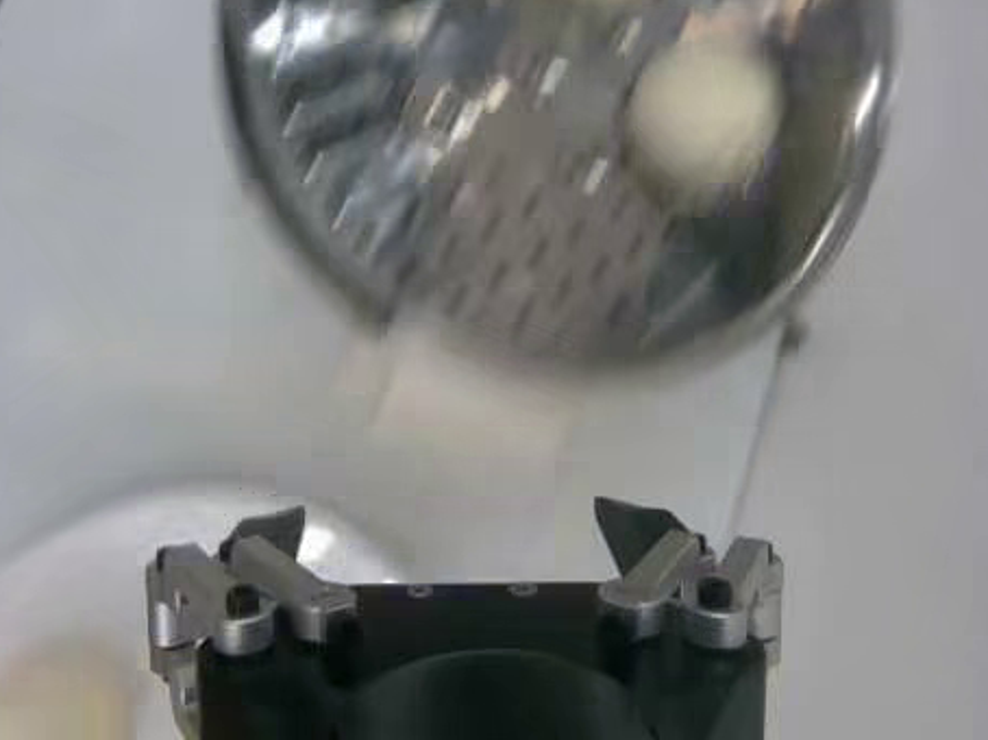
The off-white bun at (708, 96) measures 7.3 cm across.
